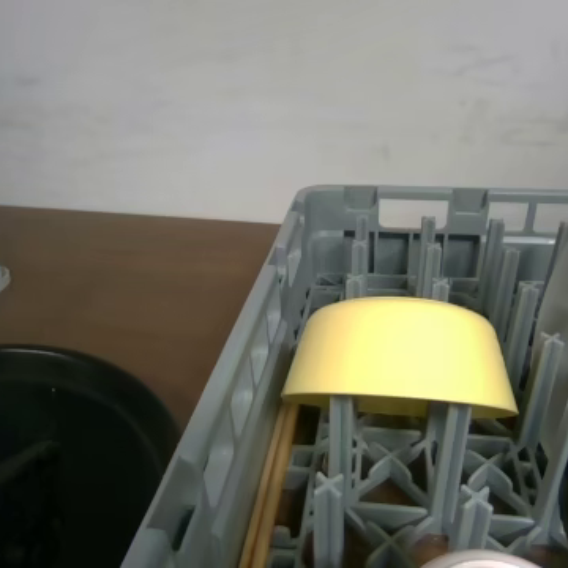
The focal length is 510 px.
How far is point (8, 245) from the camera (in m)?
0.618
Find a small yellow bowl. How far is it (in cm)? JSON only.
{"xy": [399, 352], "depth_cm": 22.6}
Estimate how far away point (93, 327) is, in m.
0.458
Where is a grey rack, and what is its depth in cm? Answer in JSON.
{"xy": [500, 261], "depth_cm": 45.2}
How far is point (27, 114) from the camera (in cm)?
66.3
